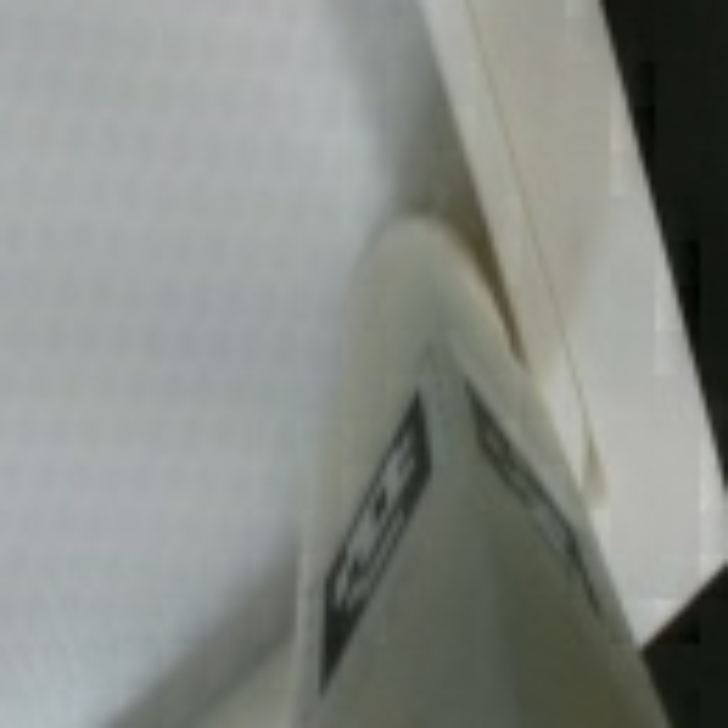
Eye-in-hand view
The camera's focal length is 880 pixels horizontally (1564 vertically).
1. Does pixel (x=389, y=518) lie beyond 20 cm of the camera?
No.
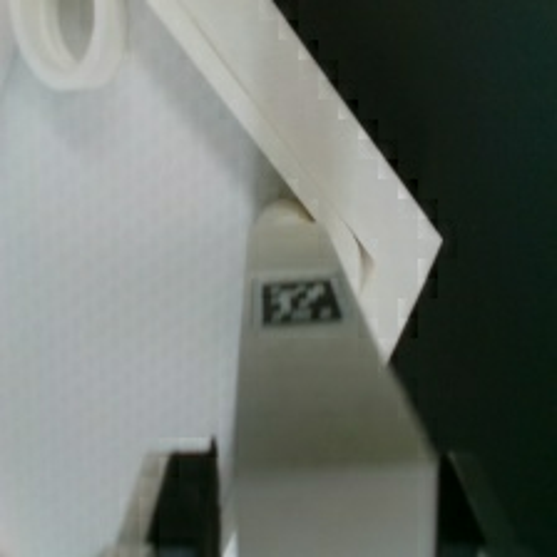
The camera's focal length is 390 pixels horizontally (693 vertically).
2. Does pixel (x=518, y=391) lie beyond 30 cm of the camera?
No.
